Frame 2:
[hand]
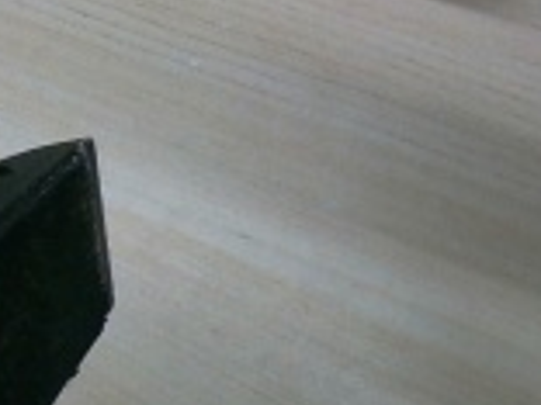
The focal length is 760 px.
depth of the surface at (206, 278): 6.0 inches
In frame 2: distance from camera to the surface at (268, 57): 5.8 inches
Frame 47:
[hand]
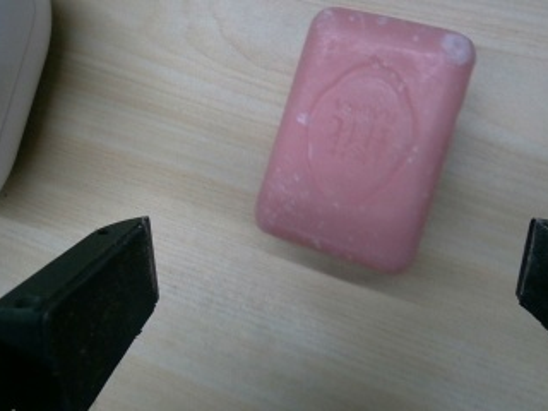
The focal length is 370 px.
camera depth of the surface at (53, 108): 6.8 inches
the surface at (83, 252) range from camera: 2.9 inches
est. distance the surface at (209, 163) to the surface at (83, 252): 3.3 inches
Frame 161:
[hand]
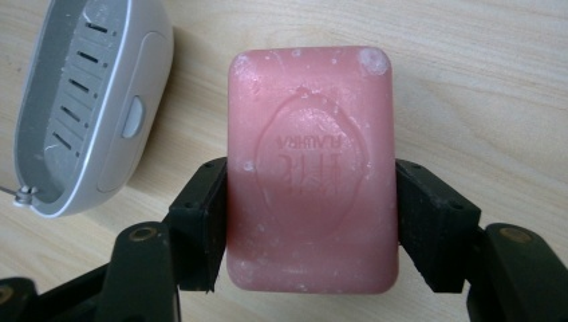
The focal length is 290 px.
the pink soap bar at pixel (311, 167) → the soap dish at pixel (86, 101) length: 5.7 inches
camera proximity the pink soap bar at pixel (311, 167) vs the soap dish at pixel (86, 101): the pink soap bar
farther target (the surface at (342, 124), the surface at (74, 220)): the surface at (74, 220)
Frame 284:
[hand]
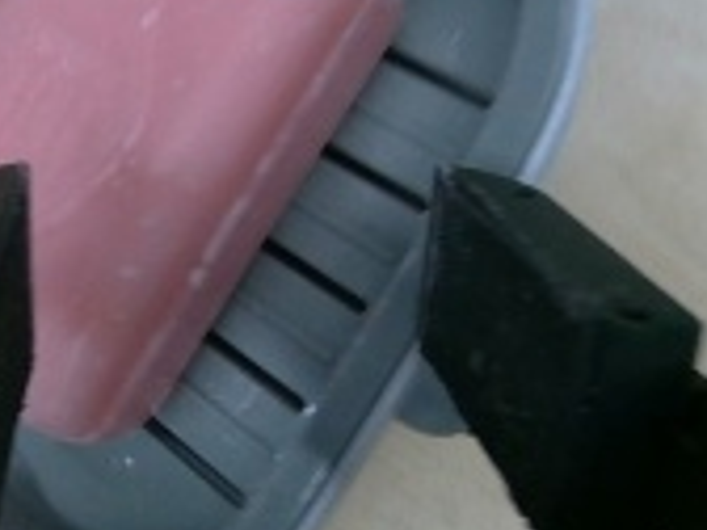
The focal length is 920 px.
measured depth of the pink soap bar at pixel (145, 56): 5.0 inches
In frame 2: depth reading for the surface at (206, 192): 6.0 inches
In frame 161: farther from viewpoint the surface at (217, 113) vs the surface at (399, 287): the surface at (217, 113)
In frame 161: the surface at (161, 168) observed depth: 7.1 inches
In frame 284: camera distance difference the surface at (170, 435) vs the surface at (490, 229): 2.2 inches
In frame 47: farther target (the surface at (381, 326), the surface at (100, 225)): the surface at (100, 225)
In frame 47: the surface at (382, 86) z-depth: 4.2 inches
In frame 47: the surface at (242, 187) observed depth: 5.8 inches
